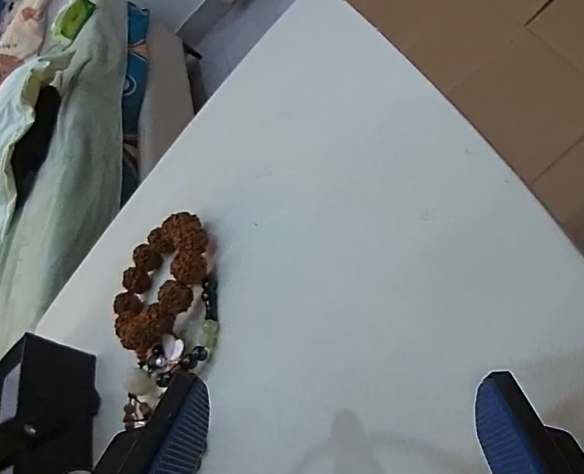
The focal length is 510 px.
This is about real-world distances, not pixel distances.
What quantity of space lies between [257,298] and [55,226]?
51.6 centimetres

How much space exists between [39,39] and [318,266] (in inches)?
71.53

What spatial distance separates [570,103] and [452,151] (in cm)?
57.0

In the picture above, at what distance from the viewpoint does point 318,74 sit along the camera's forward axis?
275 millimetres

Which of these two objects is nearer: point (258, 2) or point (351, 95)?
point (351, 95)

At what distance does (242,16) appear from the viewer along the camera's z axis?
1.59 meters

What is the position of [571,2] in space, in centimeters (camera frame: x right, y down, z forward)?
(44.4, -38.8, 67.5)

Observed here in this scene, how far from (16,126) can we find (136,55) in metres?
0.48

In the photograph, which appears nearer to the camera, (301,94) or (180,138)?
(301,94)

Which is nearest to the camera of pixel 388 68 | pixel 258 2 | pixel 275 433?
pixel 275 433

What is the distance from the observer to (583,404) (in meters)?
0.12

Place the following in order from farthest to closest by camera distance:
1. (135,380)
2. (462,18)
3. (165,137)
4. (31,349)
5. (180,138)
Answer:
1. (165,137)
2. (462,18)
3. (180,138)
4. (31,349)
5. (135,380)

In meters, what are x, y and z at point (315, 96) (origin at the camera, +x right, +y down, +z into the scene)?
(0.012, -0.076, 0.269)

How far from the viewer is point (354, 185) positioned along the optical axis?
0.22 metres

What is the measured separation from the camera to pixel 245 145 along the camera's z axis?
307 millimetres

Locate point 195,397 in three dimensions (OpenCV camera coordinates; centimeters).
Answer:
(-2.3, 3.7, 11.2)

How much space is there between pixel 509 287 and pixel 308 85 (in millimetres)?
176

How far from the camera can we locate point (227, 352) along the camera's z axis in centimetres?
24.2

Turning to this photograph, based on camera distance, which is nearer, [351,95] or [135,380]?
[351,95]

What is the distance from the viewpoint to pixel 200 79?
1588 mm

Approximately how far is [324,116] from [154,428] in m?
0.20

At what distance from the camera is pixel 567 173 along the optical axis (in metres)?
0.59

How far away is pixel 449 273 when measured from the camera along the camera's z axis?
16.5cm
